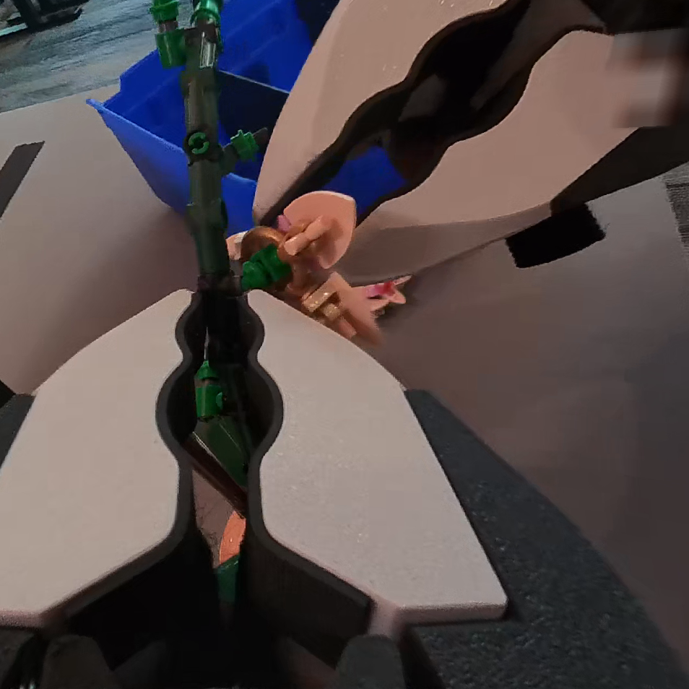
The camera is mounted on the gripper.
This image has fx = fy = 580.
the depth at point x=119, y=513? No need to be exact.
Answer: 7 centimeters
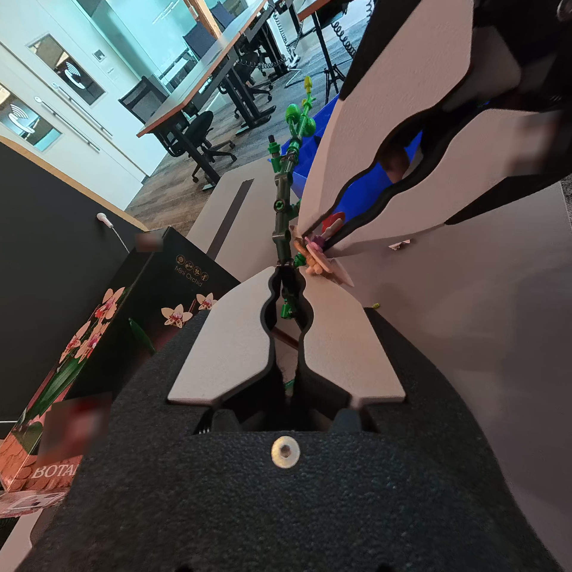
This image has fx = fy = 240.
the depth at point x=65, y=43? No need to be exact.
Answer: 360 centimeters
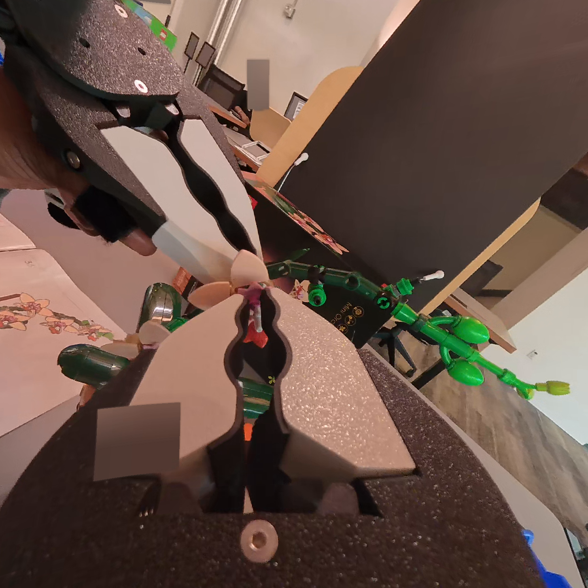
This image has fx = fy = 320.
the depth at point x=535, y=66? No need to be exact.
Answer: 43 centimeters
